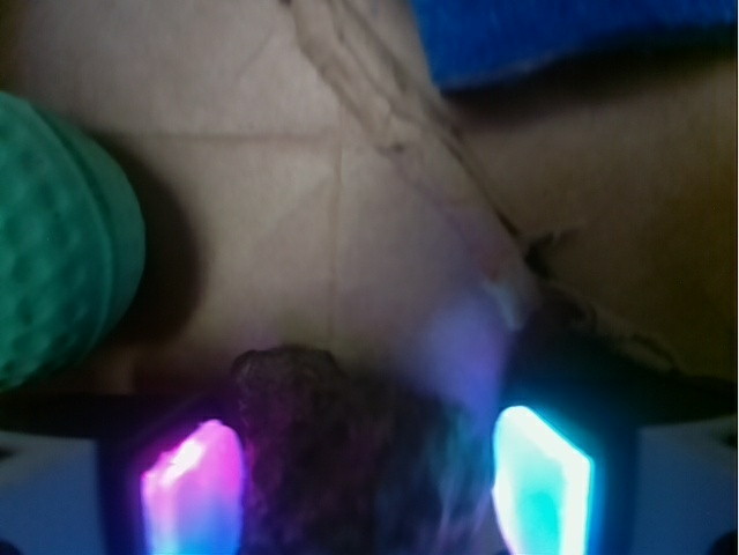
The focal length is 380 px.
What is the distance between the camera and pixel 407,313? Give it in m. It's roughly 0.062 m from the lens.
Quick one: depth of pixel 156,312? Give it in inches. Around 2.6 in.
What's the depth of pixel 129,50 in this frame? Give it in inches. Looks like 2.1 in.
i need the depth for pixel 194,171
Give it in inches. It's 2.3 in away.
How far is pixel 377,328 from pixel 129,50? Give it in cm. I get 5.8 cm.
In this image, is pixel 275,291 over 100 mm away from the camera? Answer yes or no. No
